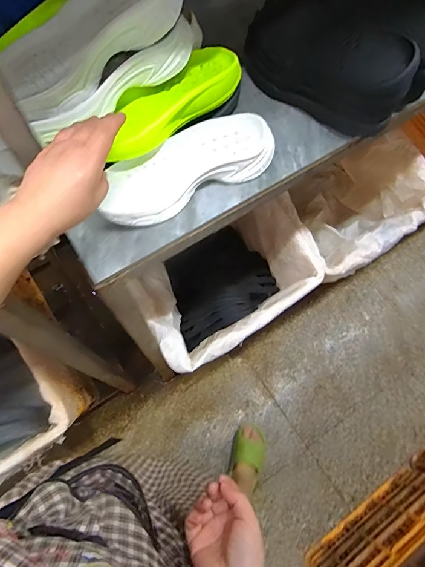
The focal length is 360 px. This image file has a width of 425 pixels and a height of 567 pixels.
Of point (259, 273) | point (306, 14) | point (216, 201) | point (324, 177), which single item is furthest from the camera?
point (324, 177)

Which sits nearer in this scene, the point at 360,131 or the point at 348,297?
the point at 360,131

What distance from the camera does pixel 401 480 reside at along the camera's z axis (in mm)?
1150

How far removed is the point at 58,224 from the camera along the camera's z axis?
1.097ft

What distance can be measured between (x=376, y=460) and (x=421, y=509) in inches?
11.51

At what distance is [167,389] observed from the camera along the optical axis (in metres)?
1.315

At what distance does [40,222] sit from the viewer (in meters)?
0.321

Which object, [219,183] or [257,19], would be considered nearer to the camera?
[219,183]

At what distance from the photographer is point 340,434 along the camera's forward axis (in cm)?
125.8

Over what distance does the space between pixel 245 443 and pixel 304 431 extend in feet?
0.767

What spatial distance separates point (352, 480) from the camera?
3.939 feet

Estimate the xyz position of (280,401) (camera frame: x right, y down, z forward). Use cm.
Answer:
(24.8, 42.8, 130.4)

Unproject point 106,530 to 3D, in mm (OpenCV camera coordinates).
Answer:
(-123, 286, 418)

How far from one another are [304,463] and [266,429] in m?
0.161

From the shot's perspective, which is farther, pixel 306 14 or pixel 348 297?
pixel 348 297

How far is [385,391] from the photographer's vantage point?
1316 mm

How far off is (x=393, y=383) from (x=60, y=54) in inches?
54.86

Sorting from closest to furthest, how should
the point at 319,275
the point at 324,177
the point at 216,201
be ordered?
the point at 216,201
the point at 319,275
the point at 324,177

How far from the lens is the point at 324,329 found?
139.5cm

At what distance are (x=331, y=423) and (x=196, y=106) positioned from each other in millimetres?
1162

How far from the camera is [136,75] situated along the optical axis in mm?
471

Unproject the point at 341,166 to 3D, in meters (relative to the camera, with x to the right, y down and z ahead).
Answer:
(0.457, -0.414, 1.269)

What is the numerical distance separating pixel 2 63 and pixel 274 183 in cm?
38.8
